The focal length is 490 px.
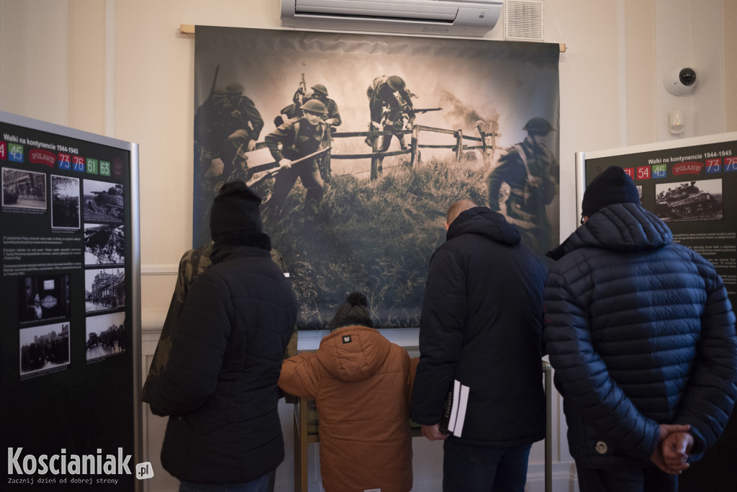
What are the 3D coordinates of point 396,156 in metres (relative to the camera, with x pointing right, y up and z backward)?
(0.16, 0.52, -2.85)

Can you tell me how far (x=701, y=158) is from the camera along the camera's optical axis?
7.91 feet

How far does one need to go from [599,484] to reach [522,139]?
2000 mm

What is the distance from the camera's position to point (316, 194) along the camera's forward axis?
276cm

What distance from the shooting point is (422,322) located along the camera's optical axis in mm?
1816

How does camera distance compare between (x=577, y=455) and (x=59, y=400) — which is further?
(x=59, y=400)

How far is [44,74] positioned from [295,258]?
1596 millimetres

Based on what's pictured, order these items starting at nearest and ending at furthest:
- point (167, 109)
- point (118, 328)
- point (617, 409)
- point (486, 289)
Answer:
1. point (617, 409)
2. point (486, 289)
3. point (118, 328)
4. point (167, 109)

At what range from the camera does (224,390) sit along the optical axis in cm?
147

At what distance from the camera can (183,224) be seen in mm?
2732

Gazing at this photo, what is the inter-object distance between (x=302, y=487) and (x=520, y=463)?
38.1 inches

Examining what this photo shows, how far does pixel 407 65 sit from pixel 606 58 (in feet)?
4.22

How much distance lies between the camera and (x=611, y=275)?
1417mm

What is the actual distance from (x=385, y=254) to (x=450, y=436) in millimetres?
1229

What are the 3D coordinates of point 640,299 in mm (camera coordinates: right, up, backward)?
(770, -151, -1396)

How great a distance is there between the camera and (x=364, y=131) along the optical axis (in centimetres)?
282

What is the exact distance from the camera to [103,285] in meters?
2.09

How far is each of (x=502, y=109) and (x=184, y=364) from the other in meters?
2.33

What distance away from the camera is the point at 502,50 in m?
2.94

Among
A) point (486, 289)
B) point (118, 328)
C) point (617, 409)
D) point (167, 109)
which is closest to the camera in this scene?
point (617, 409)

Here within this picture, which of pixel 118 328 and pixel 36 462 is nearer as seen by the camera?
pixel 36 462

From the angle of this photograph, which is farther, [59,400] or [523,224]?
[523,224]

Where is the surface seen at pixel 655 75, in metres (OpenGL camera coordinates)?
(1.80, 1.07, -3.09)
